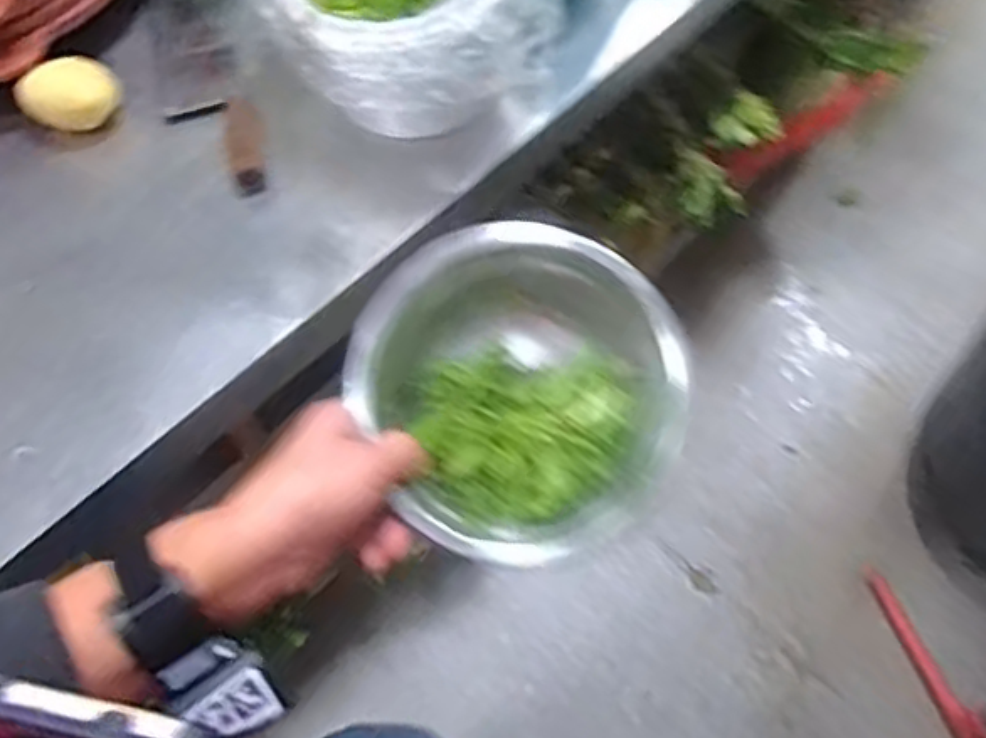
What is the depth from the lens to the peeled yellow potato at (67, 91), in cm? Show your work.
Edge pixels: (13, 95), (122, 95)
Physical size parallel to the image plane: about 10.2 cm
Size in the image = 122 - 13 = 109 px
Focal length: about 970 px
Distance from the camera = focal length * physical size / size in the image = 970 * 10.2 / 109 = 90.8 cm
